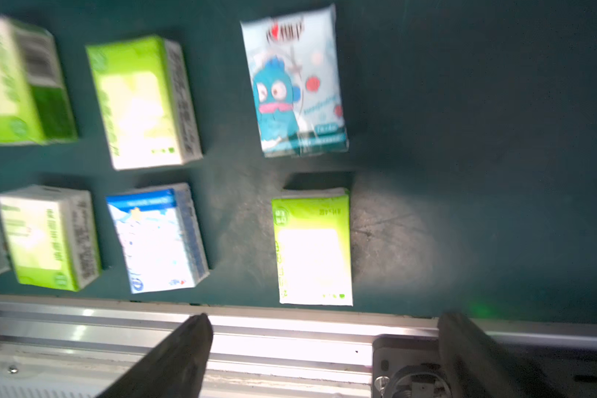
left shift needed to align gripper with the rail seen at (272, 337)? Answer in JSON. -> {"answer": true}
How far am I from the lime green pack seen at (313, 249), measured at the fingertips? (in m) Roughly is fine. Answer in JSON. -> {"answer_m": 0.07}
How far should the end effector advance along its axis to be level with the rail seen at (272, 337)? (in m) Roughly is fine. Answer in JSON. -> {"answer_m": 0.08}
My hand camera: how far up or down to the rail seen at (272, 337) from my aim? (in m) Roughly is fine. Answer in JSON. Use signs: + is down. -> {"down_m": 0.12}
